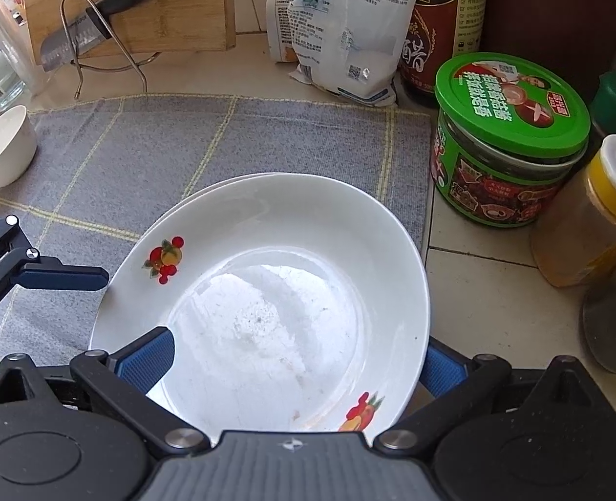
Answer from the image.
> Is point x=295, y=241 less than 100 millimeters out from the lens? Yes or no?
no
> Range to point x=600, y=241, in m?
0.151 meters
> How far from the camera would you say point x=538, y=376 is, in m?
0.079 meters
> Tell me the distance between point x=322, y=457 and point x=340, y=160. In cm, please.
23.3 centimeters
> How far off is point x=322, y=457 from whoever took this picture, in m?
0.053 meters
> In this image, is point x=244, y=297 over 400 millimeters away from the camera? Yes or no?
no
